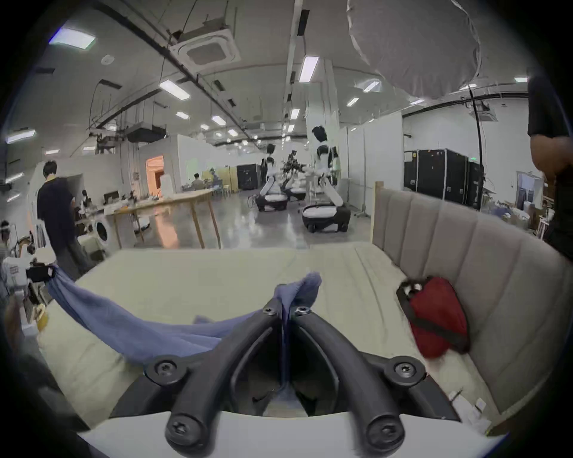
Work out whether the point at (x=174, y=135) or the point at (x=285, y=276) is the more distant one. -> The point at (x=174, y=135).
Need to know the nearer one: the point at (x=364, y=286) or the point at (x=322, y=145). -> The point at (x=364, y=286).
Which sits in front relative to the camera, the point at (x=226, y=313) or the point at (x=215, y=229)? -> The point at (x=226, y=313).
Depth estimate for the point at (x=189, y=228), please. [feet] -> 10.6 feet.
